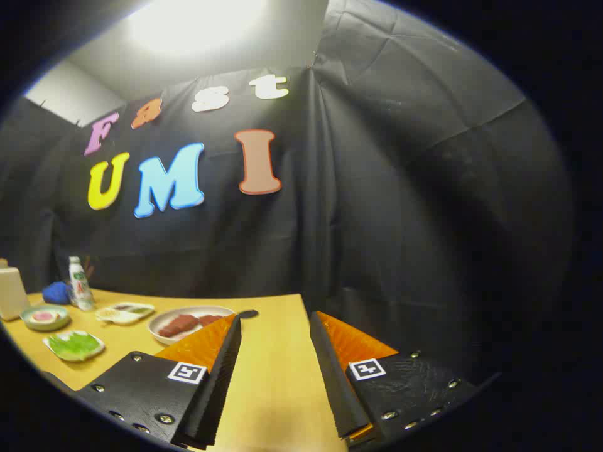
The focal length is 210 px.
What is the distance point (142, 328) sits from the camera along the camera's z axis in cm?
37.5

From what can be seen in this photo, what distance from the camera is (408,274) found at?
0.52 meters

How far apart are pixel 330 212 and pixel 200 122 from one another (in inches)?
31.15

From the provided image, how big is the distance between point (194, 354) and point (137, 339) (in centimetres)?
49.5

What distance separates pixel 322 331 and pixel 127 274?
3.271 ft

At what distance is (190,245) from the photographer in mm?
687

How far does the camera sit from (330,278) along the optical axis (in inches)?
26.27

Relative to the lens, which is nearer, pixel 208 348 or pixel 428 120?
pixel 208 348

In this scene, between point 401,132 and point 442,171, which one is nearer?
point 442,171

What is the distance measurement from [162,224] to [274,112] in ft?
2.47

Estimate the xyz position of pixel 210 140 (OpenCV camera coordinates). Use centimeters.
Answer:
(-38.7, -43.8, 77.1)

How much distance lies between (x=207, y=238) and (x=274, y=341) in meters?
0.50

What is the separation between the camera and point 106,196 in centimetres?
72.9

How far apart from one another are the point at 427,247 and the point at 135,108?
1.83 m

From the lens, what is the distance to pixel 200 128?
0.79 metres

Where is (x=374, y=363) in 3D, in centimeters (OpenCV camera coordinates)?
(3.4, 6.6, 6.4)

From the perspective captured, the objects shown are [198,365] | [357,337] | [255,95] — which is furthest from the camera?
[255,95]

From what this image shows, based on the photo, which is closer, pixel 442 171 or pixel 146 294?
pixel 442 171

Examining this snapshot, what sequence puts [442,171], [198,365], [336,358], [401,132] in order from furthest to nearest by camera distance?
[401,132] → [442,171] → [336,358] → [198,365]

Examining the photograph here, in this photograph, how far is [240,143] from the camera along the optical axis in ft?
2.51

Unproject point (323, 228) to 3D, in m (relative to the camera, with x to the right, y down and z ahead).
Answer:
(0.074, 0.011, 0.693)

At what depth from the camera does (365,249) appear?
0.63m

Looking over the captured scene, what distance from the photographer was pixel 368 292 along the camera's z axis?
23.94 inches
